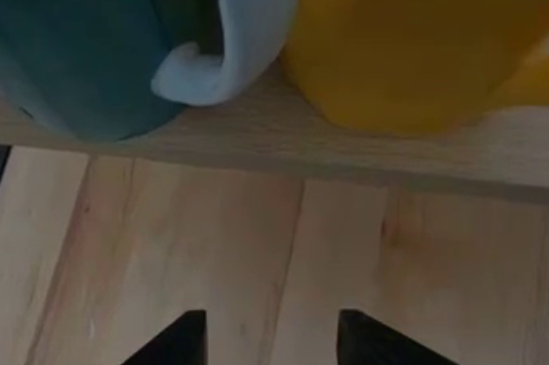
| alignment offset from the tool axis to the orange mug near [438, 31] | Right: 2.6 centimeters, up: 5.9 centimeters |
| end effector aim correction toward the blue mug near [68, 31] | Left: 4.4 centimeters, up: 6.0 centimeters |
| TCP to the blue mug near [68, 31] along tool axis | 2.0 centimeters |
